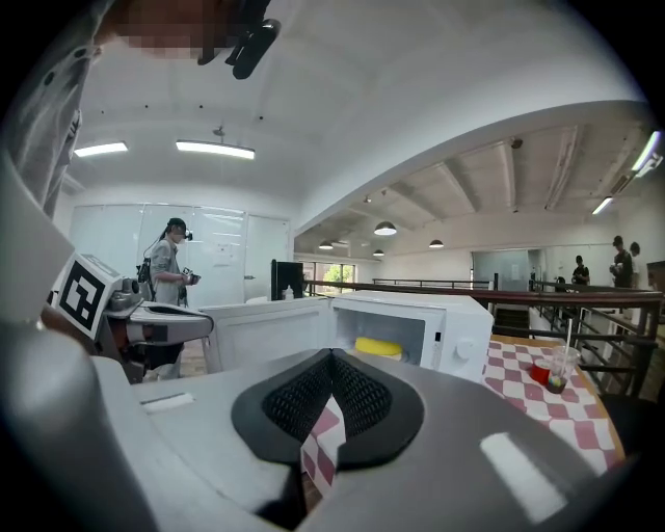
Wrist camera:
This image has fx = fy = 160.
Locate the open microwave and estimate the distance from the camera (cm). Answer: x=457, y=327, 25.8 cm
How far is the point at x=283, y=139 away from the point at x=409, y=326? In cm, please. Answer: 313.9 cm
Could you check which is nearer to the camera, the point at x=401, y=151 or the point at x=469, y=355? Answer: The point at x=469, y=355
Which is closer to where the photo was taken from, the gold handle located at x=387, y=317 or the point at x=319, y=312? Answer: No gold handle in view
